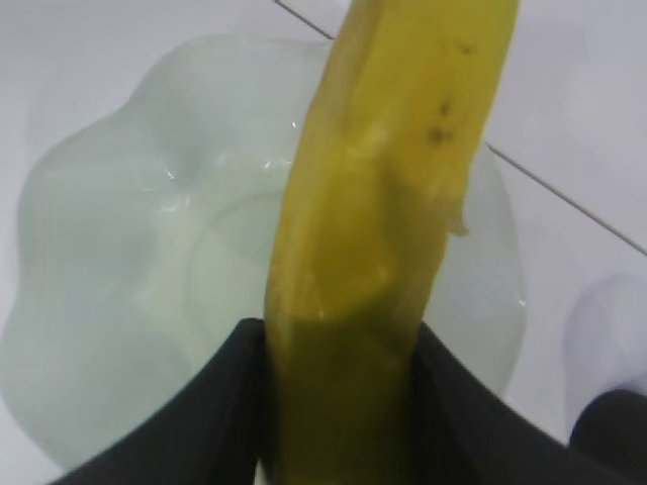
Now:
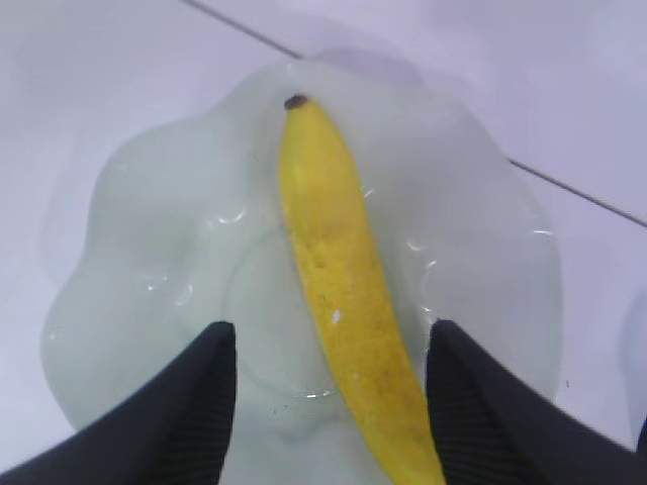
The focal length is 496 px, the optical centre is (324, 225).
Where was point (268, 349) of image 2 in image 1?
[217, 291]
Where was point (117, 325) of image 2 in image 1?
[59, 243]
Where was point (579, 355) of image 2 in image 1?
[524, 340]
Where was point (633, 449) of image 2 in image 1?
[565, 441]
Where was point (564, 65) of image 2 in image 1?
[543, 55]
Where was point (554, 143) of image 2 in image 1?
[525, 130]
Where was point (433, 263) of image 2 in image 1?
hidden
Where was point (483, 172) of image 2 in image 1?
hidden
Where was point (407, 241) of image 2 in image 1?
hidden
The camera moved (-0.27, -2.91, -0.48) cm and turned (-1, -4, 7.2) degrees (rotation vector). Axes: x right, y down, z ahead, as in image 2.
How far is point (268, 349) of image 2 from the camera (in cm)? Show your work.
In image 1: (217, 291)
Lens distortion: small
Without the rotation = (217, 291) rotated by (1, 4, -7.2) degrees = (261, 292)
Disparity in y = 292 - 349 = -57 px
Pixels from centre = 292 - 225 = 67 px
Depth = (focal length × move down - pixels from centre × move ahead) / disparity = (496 × (-2.91) - 67 × (-0.48)) / (-57) = (-1443.36 - (-32.16)) / (-57) = -1411.2 / (-57) = 24.8 cm
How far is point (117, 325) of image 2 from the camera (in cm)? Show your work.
In image 1: (59, 243)
Lens distortion: small
Without the rotation = (59, 243) rotated by (1, 4, -7.2) degrees = (106, 264)
Disparity in y = 264 - 325 = -61 px
Pixels from centre = 264 - 225 = 39 px
Depth = (focal length × move down - pixels from centre × move ahead) / disparity = (496 × (-2.91) - 39 × (-0.48)) / (-61) = (-1443.36 - (-18.72)) / (-61) = -1424.64 / (-61) = 23.4 cm
